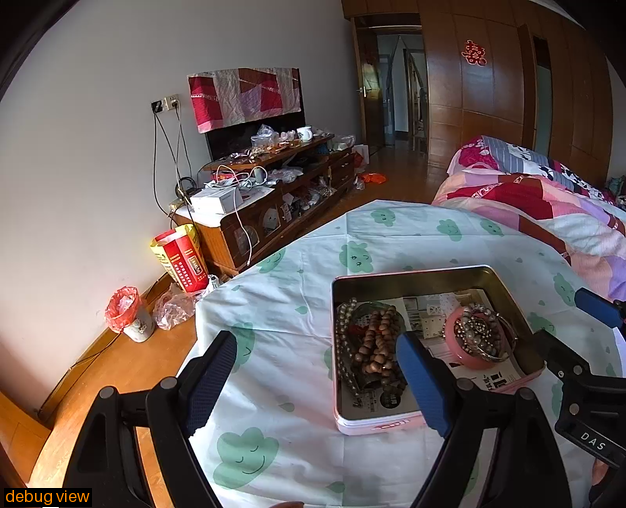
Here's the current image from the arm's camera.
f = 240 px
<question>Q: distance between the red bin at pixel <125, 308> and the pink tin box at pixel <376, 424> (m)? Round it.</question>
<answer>1.20 meters</answer>
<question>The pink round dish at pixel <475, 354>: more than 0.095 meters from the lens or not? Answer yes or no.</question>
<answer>Yes</answer>
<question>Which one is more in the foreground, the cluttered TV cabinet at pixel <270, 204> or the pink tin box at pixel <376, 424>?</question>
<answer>The pink tin box</answer>
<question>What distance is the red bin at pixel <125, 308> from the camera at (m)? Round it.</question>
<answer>0.87 meters</answer>
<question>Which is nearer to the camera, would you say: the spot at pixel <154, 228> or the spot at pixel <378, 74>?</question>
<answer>The spot at pixel <154, 228></answer>
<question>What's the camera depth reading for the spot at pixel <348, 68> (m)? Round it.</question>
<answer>2.08 meters</answer>
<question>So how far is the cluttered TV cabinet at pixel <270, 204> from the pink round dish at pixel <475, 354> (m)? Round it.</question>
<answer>1.20 meters</answer>
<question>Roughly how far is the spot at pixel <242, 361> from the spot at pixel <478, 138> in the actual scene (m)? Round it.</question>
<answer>2.01 meters</answer>
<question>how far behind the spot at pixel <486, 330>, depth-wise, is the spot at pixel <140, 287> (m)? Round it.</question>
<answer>0.92 meters</answer>
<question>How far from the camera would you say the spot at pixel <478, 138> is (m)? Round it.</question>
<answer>1.30 meters</answer>
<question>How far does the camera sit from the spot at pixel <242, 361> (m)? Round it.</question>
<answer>0.22 meters</answer>
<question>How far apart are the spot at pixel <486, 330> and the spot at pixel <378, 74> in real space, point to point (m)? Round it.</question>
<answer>3.98 meters</answer>
